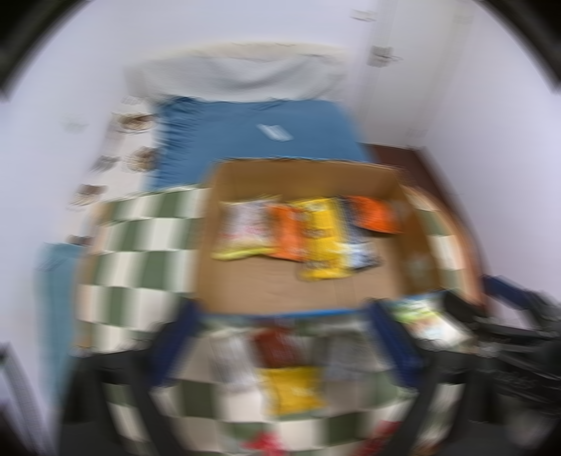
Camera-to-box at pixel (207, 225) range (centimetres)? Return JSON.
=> {"result_cm": 30.0}
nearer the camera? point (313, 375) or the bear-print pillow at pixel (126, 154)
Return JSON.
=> {"result": "point (313, 375)"}
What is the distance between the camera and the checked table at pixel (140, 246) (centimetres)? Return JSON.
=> {"result_cm": 35.4}
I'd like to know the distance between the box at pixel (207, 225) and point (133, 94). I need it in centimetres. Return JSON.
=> {"result_cm": 157.7}
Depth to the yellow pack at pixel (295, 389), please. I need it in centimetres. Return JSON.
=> {"result_cm": 25.9}
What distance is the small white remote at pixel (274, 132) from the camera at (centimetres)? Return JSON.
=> {"result_cm": 112.7}
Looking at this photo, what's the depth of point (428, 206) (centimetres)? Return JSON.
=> {"result_cm": 43.8}
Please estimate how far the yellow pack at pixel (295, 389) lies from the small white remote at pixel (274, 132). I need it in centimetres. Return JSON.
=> {"result_cm": 120.0}
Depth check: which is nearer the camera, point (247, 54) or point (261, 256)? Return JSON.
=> {"result": "point (261, 256)"}
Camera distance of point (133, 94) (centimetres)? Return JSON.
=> {"result_cm": 101.1}
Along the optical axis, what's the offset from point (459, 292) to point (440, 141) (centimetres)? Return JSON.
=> {"result_cm": 127.8}
